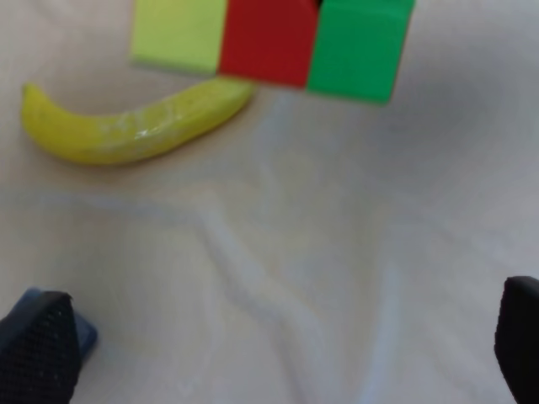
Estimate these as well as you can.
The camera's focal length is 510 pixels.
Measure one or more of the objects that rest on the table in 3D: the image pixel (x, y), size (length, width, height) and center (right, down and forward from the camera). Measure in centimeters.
1. yellow banana: [158, 128], [17.7, 6.4, 3.2], [-10.4, -6.0, 40.3] cm

